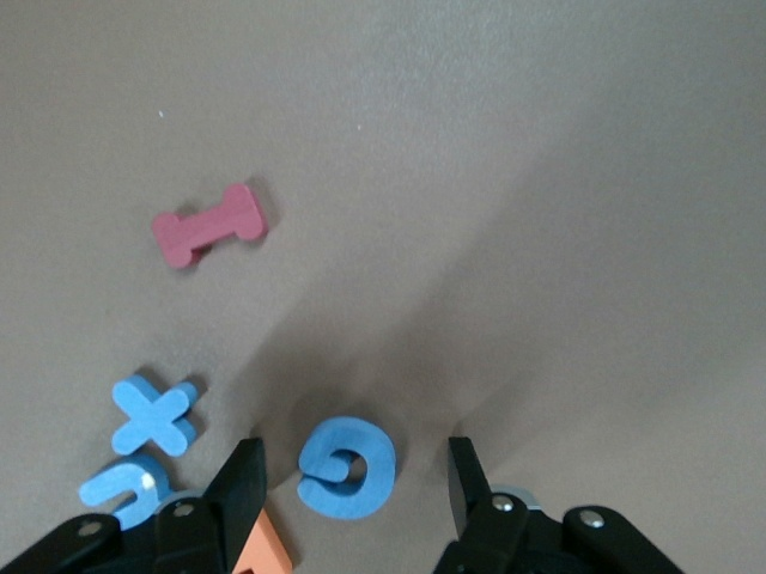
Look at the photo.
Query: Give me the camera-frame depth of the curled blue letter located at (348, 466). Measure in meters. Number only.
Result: 0.148
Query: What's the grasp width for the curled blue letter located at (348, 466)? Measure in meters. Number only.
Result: 0.031
